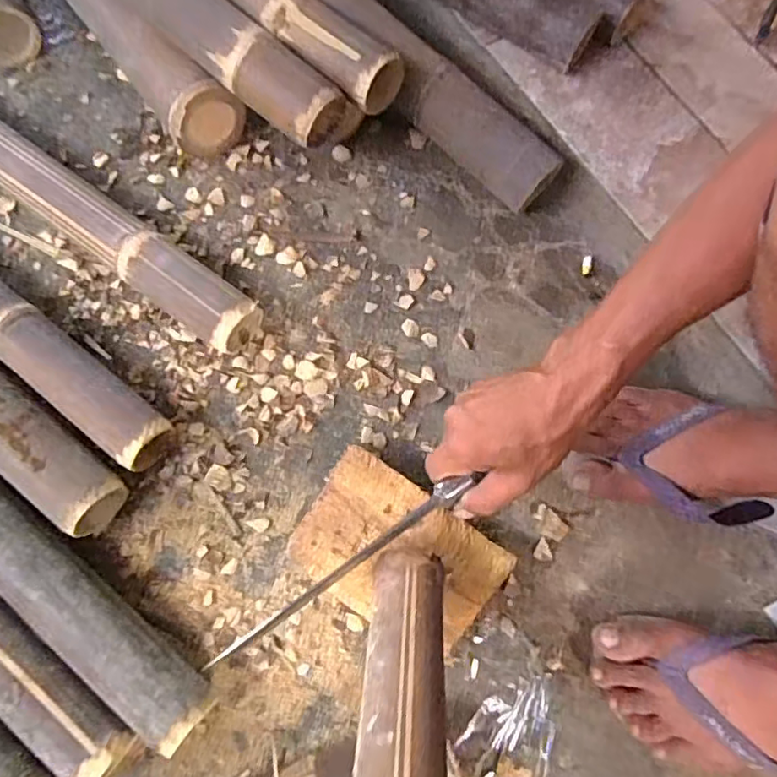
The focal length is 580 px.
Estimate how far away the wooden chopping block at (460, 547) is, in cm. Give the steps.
Edges: (312, 502), (483, 613)
Physical size ≈ 18.0 cm
Size in pixels = sqrt((483 - 312)^2 + (613 - 502)^2) = 204 px
Depth = focal length * physical size / size in pixels = 580 * 18.0 / 204 = 51.2 cm
